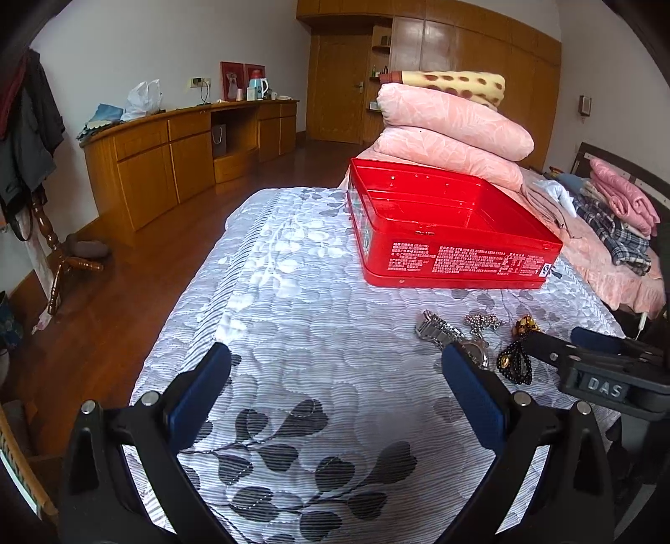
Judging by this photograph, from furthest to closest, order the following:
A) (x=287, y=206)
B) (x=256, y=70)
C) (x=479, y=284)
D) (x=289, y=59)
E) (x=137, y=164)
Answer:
(x=289, y=59)
(x=256, y=70)
(x=137, y=164)
(x=287, y=206)
(x=479, y=284)

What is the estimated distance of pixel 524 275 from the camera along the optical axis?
0.781 feet

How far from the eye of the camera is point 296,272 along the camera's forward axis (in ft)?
0.799

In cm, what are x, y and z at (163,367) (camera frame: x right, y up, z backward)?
(-12.5, -6.6, -14.5)

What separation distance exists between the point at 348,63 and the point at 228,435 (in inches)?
167.98

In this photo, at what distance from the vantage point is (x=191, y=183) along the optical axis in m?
1.398

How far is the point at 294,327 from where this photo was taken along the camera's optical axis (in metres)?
0.191

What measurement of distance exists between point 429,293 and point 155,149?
4.994 feet

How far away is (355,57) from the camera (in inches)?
109.83

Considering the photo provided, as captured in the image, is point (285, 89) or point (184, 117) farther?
point (285, 89)

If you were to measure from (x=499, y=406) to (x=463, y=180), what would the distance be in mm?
426

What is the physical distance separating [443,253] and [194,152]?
1685 millimetres

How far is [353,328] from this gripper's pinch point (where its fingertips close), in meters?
0.067

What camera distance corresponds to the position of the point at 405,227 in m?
0.198

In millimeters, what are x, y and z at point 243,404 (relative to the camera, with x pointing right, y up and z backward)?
(-57, -79, -136)

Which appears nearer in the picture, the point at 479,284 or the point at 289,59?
the point at 479,284

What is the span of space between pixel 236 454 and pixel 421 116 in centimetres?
103.1

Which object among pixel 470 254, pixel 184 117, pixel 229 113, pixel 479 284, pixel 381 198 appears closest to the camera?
pixel 470 254

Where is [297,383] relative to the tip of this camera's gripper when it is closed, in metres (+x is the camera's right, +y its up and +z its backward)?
(-0.025, -0.035, -0.024)

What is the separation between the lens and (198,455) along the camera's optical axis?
10.3cm

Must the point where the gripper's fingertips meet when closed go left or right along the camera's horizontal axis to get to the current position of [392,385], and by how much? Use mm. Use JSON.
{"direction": "right", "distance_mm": 37}

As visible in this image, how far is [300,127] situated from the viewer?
348.7cm

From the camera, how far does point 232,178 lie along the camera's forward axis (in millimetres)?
1743

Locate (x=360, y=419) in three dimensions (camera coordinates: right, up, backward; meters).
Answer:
(0.014, -0.087, -0.138)

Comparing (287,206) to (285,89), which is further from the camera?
(285,89)

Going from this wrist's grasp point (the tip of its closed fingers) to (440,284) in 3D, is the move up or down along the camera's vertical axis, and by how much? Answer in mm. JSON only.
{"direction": "up", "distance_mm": 26}

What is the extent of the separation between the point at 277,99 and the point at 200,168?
1.214m
